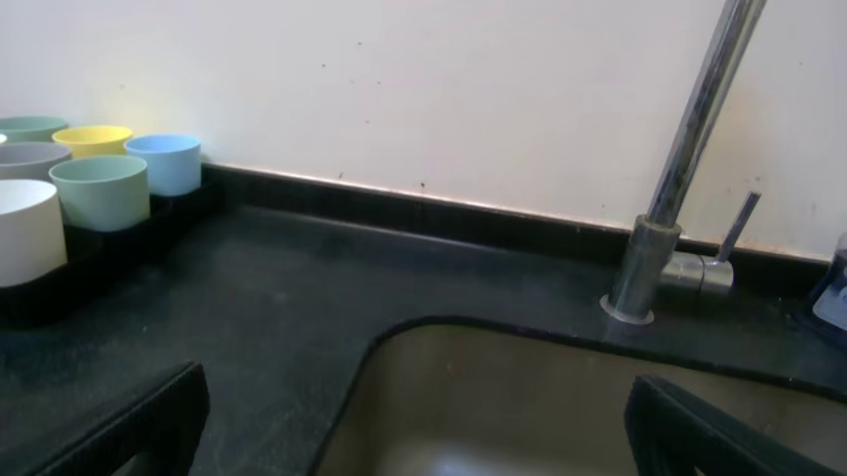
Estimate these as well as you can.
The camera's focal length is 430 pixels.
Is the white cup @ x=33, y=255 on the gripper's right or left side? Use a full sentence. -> To line up with the white cup @ x=33, y=255, the gripper must shift left.
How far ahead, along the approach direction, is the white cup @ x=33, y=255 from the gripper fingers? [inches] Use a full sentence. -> The remaining forward travel before the fingers are even with the white cup @ x=33, y=255 is 7.8 in.
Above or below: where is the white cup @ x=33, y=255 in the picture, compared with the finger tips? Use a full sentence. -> The white cup @ x=33, y=255 appears above the finger tips in the picture.
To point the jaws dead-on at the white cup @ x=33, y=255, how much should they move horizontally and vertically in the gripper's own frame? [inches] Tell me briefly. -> Move 11.5 in left and 3.4 in down.
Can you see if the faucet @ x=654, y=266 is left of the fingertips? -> No.
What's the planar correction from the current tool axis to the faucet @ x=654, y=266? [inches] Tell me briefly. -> Move 7.4 in right and 4.5 in down.
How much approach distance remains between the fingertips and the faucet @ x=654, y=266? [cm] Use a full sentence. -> The along-axis distance from the fingertips to the faucet @ x=654, y=266 works out to 23.6 cm.
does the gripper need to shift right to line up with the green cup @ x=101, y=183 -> No.
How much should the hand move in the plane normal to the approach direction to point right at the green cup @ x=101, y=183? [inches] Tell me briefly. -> Go 11.0 in left and 2.2 in down.
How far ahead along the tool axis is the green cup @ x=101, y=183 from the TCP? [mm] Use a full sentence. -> The along-axis distance from the fingertips to the green cup @ x=101, y=183 works out to 269 mm.
